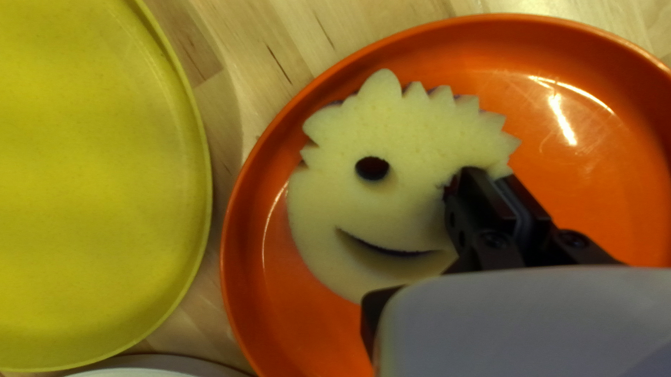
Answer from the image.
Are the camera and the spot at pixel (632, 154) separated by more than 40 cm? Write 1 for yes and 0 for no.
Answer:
0
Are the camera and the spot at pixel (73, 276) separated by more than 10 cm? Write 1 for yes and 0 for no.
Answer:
1
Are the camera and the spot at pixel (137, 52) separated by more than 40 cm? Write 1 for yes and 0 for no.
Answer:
0
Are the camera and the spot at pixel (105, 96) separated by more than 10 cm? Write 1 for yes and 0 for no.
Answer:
1
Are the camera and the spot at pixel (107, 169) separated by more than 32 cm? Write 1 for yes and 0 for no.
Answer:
0
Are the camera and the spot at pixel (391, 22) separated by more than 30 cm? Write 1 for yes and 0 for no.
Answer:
0
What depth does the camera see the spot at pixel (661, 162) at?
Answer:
I'd say 18.1 cm.
